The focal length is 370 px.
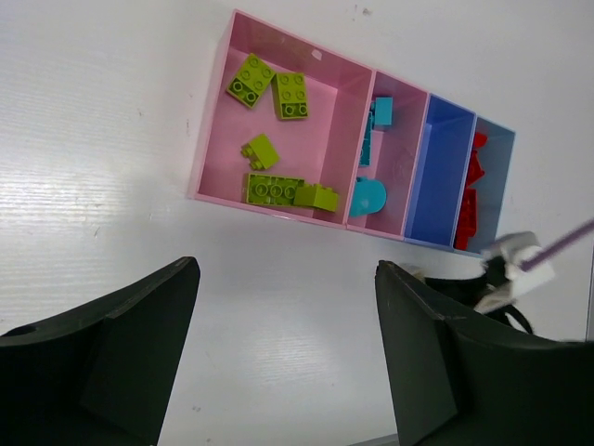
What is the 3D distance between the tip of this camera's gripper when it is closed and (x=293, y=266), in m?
0.274

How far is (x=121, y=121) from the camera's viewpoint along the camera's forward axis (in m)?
0.341

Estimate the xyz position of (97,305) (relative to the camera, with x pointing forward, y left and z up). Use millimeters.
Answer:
(94, 52, -20)

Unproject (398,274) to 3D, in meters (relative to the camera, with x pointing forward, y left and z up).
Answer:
(0.122, -0.034, -0.016)

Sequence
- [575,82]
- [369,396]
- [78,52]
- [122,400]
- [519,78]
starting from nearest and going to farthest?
[122,400], [78,52], [369,396], [519,78], [575,82]

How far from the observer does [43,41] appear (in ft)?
1.028

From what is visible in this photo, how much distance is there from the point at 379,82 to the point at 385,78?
10 mm

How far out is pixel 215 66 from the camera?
34.9 centimetres

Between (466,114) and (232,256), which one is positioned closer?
(232,256)

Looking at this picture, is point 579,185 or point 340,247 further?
point 579,185

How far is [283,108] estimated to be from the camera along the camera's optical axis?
1.268 feet

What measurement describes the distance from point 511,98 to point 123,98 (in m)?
0.541

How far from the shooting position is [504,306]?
340mm

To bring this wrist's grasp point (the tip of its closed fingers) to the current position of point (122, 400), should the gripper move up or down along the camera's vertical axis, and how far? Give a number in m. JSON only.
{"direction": "down", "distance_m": 0.026}

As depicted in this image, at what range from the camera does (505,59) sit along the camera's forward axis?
0.542 m

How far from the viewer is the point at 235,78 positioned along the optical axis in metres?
0.362

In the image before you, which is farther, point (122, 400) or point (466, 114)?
point (466, 114)

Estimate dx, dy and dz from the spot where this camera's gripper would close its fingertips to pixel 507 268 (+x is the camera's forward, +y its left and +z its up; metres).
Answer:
(0.142, -0.175, -0.018)

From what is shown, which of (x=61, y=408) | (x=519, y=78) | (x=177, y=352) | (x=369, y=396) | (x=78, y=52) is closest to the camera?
(x=61, y=408)

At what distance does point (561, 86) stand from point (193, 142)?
2.003 ft

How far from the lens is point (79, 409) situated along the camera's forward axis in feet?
0.237

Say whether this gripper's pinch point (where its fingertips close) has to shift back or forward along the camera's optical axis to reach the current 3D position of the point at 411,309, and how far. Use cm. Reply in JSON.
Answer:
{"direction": "back", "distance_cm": 5.1}

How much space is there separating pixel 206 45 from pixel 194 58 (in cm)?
1.8

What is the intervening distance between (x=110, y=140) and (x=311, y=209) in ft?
0.710

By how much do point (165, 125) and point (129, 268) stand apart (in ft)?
0.472

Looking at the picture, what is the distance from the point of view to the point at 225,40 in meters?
0.310

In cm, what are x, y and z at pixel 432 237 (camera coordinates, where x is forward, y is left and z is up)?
(45.1, -16.7, -1.4)
